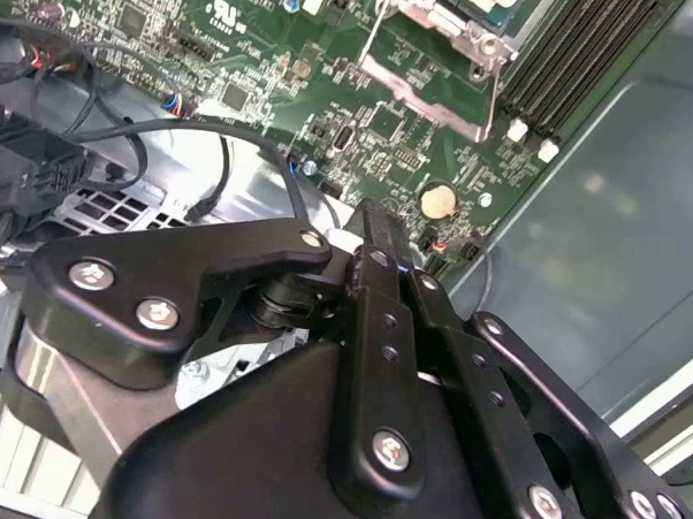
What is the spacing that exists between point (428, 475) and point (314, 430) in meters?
0.019

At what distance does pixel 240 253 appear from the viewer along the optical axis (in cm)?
9.5

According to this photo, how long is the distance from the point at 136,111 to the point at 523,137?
0.693 feet

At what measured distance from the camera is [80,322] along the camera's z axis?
0.210ft

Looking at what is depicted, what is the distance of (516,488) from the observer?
6.7 cm

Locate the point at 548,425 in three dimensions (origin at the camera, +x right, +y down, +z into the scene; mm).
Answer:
(45, 37, 102)

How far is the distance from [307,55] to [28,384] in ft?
0.654

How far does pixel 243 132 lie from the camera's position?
0.237 m

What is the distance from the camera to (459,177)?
0.257 m

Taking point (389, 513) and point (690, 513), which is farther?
point (690, 513)

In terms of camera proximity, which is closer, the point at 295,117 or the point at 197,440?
the point at 197,440

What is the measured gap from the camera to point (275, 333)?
11.0 cm

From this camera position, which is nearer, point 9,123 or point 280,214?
point 9,123

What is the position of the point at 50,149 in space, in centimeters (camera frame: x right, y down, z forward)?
(-12.6, -4.7, 19.1)

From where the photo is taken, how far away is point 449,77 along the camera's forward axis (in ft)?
0.757

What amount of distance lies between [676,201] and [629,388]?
75mm

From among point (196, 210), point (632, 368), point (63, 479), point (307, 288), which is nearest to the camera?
point (307, 288)

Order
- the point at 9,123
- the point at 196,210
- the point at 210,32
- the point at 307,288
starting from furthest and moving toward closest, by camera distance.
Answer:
the point at 196,210
the point at 210,32
the point at 9,123
the point at 307,288

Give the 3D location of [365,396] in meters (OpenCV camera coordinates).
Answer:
(0.003, 0.021, 0.070)

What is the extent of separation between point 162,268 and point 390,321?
4.5cm

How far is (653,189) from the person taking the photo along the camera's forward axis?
18.0 cm

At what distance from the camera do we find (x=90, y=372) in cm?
6.7
